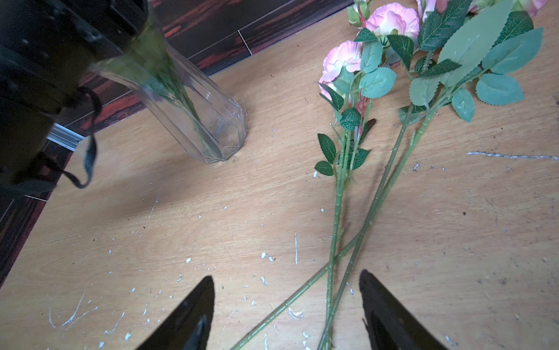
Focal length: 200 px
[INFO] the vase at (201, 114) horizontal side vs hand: Left.
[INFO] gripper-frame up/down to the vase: Up: 34 mm.
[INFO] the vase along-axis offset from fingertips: 216 mm.
